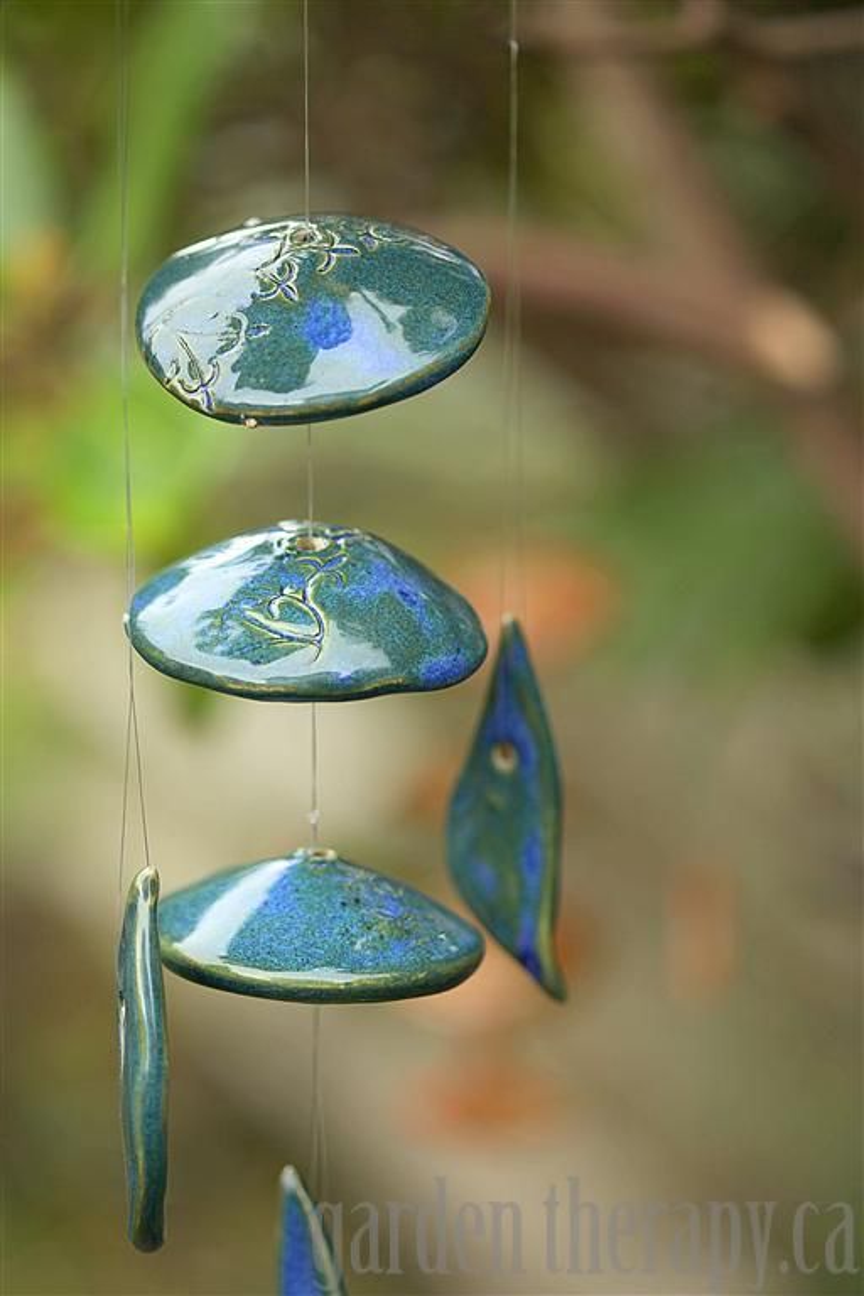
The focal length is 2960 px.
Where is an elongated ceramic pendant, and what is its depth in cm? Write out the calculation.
Position in the image: (144, 1060)
Opposite edges: (140, 871), (147, 1249)
Size in pixels = sqrt((147 - 140)^2 + (1249 - 871)^2) = 378 px
True size: about 7.8 cm
Distance = focal length * true size / size in pixels = 2960 * 7.8 / 378 = 61.1 cm
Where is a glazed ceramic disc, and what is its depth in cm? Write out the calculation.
Position in the image: (304, 620)
Opposite edges: (132, 610), (480, 626)
Size in pixels = sqrt((480 - 132)^2 + (626 - 610)^2) = 348 px
True size: about 7.3 cm
Distance = focal length * true size / size in pixels = 2960 * 7.3 / 348 = 62.1 cm
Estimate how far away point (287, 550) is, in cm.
64.0
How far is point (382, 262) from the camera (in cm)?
62.3
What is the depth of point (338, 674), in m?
0.609
